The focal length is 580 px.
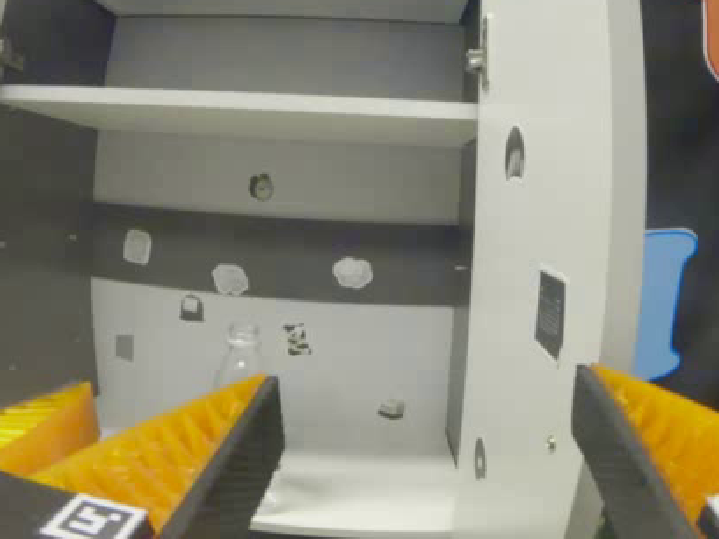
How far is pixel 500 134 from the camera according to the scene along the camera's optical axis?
1.179 ft

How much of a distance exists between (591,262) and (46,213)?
23.29 inches

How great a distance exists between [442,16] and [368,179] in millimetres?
245

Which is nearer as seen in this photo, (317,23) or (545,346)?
(545,346)

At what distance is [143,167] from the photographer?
2.184 ft

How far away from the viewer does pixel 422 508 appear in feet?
1.703

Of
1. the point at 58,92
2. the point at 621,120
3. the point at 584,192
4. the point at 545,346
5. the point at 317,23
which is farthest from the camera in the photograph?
the point at 317,23

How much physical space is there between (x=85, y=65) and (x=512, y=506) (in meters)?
0.669

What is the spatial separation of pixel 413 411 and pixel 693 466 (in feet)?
2.226

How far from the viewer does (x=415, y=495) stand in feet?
1.829

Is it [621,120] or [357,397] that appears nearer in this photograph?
[621,120]

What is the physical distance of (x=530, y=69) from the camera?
279mm

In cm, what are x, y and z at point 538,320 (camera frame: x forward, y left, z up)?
(26.9, -8.7, -3.1)

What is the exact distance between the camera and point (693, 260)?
80.8 cm

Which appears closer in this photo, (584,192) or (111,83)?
(584,192)

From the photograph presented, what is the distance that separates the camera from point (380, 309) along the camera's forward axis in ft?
2.382

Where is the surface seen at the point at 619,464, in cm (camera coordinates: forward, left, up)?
(11.2, -5.6, -5.4)

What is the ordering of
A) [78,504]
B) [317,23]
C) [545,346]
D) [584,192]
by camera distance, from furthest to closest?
[317,23]
[545,346]
[584,192]
[78,504]

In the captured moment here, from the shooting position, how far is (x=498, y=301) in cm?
36.0

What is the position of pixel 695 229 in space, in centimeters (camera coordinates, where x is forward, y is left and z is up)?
(79.7, -54.0, 4.9)

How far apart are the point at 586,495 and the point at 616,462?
0.367ft

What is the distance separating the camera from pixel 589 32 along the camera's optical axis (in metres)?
0.192

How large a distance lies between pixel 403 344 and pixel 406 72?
0.399m
